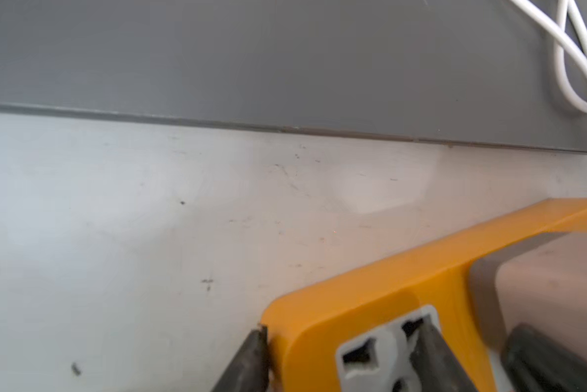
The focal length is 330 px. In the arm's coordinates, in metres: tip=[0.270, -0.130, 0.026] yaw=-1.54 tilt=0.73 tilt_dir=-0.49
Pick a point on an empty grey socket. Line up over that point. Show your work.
Empty grey socket: pixel (374, 373)
Spot straight below the gripper: (338, 343)
Error right in the picture ≈ 0.005 m
Error up in the picture ≈ -0.004 m
Picture right, in the arm's axes = (cos(yaw), sin(yaw)) = (cos(-1.54), sin(-1.54)) = (0.031, -1.000)
Picture up, in the arm's axes = (-sin(yaw), cos(yaw)) = (1.000, 0.031)
Move = error right * picture right + error up * picture up = 0.005 * (0.031, -1.000) + (-0.004) * (1.000, 0.031) = (-0.004, -0.005) m
New position = tip + move = (0.270, -0.130) + (-0.004, -0.005) = (0.266, -0.135) m
Distance to move = sqrt((-0.004)^2 + (-0.005)^2) = 0.006 m
Lined up before the move (within 0.02 m)? 0.006 < 0.02, so yes
